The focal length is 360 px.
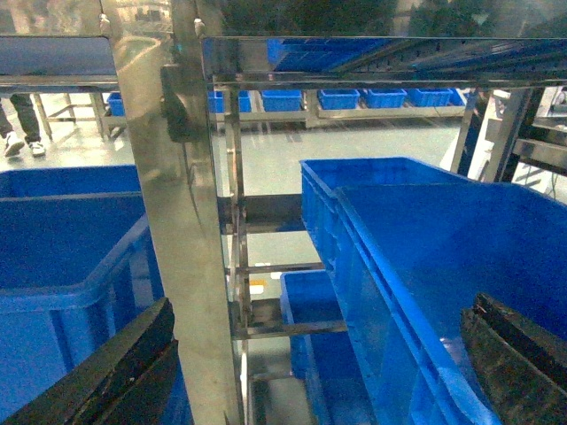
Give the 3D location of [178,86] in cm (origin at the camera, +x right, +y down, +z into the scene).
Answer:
(-4.9, -6.0, 15.7)

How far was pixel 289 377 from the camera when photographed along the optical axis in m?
1.132

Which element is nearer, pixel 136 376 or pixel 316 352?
pixel 136 376

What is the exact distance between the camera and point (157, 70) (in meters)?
0.153

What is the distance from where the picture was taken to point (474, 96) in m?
0.925

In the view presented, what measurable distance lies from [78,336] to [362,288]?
1.022 feet

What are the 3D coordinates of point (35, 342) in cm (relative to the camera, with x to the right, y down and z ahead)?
(-23.1, 10.9, 32.2)

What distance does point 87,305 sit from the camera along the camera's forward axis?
12.18 inches

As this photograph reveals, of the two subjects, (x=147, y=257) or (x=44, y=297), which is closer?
(x=44, y=297)

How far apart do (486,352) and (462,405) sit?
0.511ft

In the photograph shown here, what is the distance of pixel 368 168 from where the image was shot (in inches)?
40.91

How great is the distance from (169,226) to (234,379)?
13.8 cm

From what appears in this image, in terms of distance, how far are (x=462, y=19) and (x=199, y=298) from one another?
0.198 metres

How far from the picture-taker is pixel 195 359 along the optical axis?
9.51 inches

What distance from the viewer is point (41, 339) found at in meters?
0.321

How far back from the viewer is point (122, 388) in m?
0.076

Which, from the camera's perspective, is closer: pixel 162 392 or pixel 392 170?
pixel 162 392

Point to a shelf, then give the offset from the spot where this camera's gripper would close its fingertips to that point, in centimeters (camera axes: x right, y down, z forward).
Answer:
(182, 222), offset (-6.6, -2.2, 8.9)
